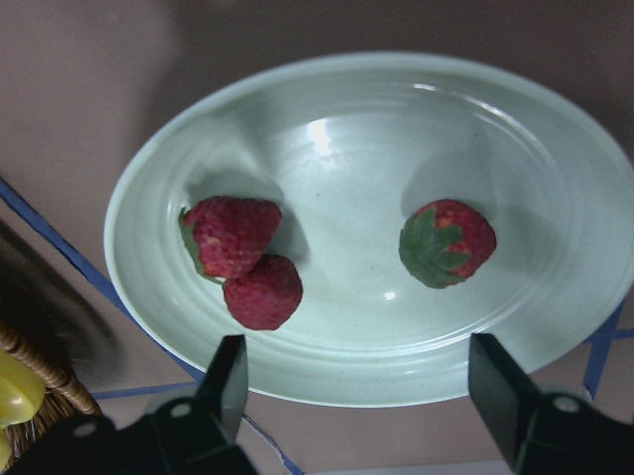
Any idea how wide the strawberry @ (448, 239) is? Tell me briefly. 1.2 inches
